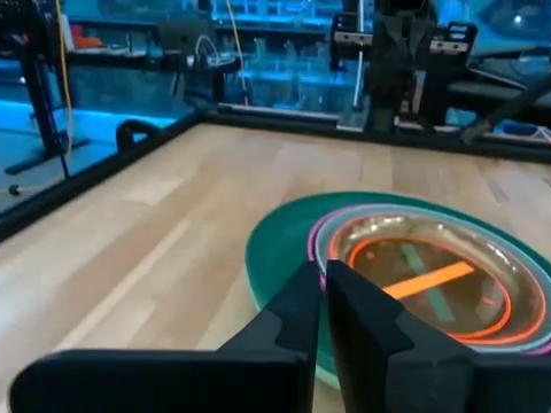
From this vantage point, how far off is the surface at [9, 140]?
Around 303.8 centimeters.
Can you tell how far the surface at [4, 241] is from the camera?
Around 37.6 centimeters.
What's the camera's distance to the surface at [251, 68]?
Around 328.1 centimeters.
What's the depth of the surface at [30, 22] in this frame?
Around 196.1 centimeters.
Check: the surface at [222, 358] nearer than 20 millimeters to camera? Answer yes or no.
No.
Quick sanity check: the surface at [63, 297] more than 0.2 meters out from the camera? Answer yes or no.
Yes.
